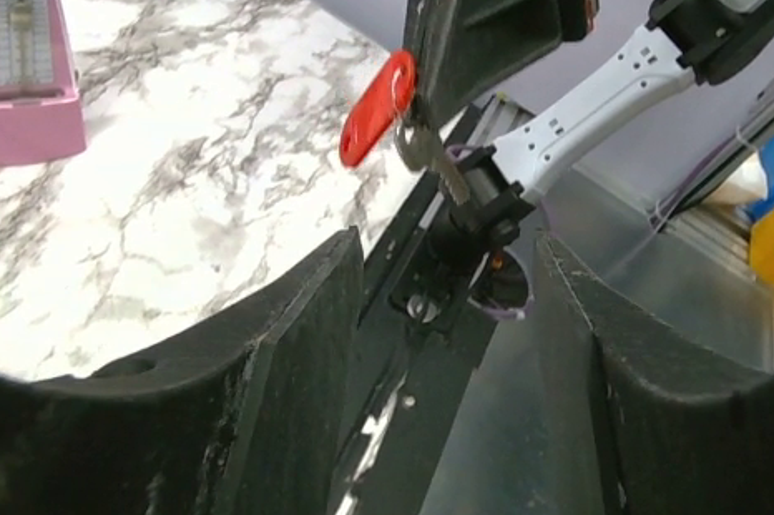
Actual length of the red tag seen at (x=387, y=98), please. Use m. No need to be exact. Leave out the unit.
0.04
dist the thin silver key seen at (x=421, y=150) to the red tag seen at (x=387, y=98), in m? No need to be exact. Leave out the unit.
0.02
